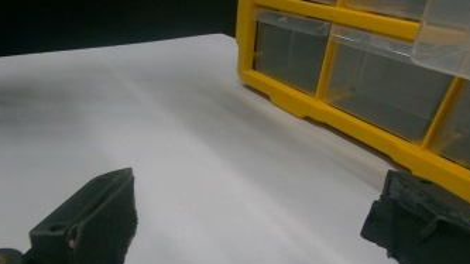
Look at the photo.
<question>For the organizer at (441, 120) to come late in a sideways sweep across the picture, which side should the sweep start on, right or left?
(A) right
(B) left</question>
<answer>(B)</answer>
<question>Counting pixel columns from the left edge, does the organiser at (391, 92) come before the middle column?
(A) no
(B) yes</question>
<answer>(A)</answer>
